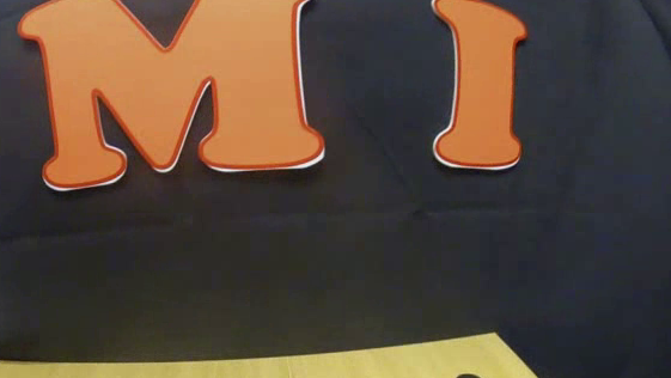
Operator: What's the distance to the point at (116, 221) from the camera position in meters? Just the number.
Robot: 0.43
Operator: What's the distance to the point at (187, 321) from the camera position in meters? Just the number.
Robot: 0.51
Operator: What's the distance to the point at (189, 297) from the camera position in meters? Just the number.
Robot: 0.50
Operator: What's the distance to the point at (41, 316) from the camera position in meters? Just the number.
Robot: 0.45
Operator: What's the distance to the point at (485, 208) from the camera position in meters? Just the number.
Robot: 0.56
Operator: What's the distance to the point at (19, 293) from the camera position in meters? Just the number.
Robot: 0.42
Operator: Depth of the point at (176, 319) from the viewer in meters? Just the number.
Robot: 0.51
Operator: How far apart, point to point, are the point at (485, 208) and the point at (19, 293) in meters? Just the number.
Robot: 0.74
